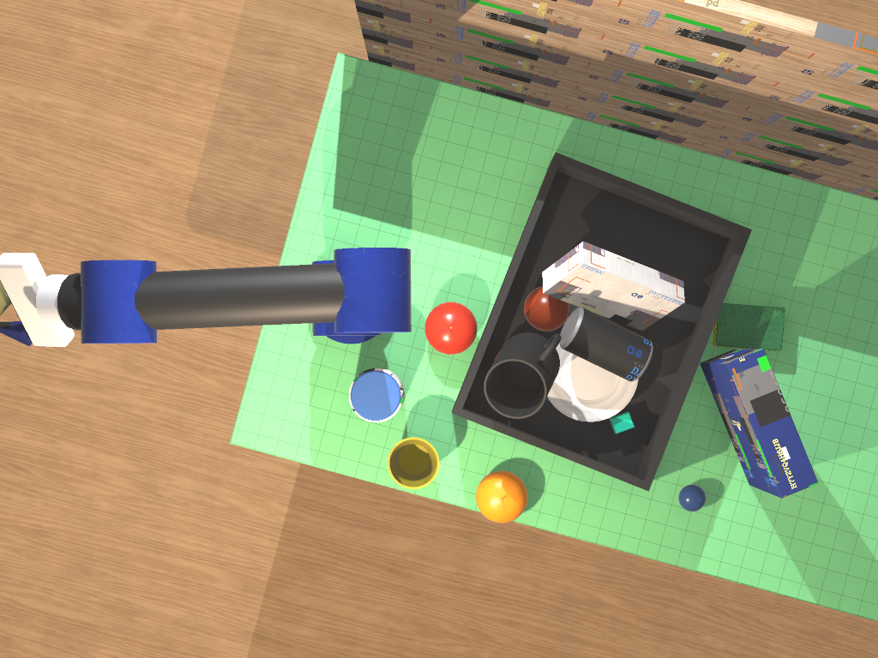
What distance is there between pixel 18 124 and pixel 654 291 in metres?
1.558

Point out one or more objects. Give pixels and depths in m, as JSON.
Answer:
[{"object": "cup", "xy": [413, 463], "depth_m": 2.849}, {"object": "can", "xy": [606, 344], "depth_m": 2.731}]

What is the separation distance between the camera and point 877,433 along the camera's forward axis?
2.853 m

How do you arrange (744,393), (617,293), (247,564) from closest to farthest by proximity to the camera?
(744,393) < (617,293) < (247,564)

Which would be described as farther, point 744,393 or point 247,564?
point 247,564

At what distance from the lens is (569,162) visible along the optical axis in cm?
274.0

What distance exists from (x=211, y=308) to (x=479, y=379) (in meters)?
0.574

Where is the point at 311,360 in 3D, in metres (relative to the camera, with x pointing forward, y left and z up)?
(2.856, 0.189, -0.046)

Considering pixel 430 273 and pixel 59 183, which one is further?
pixel 59 183

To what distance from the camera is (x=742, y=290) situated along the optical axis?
2857 millimetres

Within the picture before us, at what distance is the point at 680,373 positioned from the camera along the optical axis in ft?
9.206

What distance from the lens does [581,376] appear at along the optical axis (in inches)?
111.11

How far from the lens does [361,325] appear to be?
2.369 m

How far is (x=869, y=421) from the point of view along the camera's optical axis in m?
2.853

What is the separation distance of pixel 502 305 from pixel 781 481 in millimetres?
466

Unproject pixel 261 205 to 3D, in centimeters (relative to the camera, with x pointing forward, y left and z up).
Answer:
(375.6, 34.5, 24.2)

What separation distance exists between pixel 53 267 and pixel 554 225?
4.228 feet

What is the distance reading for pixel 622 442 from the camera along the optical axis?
2.850 metres
